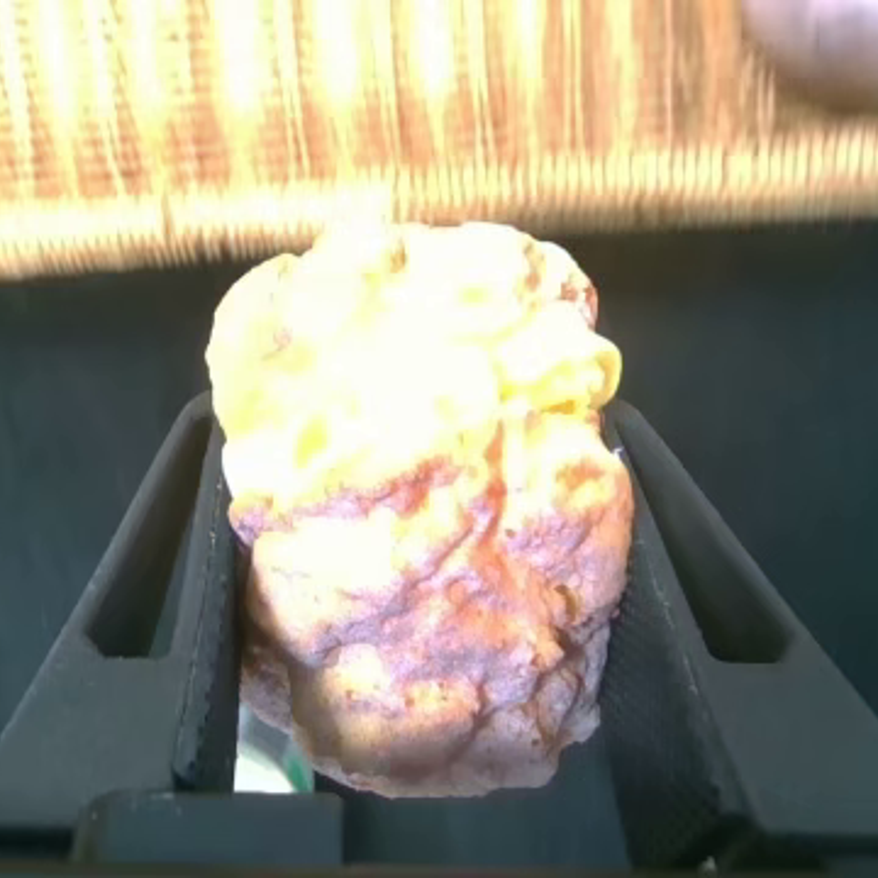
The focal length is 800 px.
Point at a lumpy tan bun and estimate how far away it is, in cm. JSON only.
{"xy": [410, 562], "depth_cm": 8.5}
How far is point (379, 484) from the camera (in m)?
0.084
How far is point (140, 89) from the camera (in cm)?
24.3
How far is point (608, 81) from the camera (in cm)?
23.6
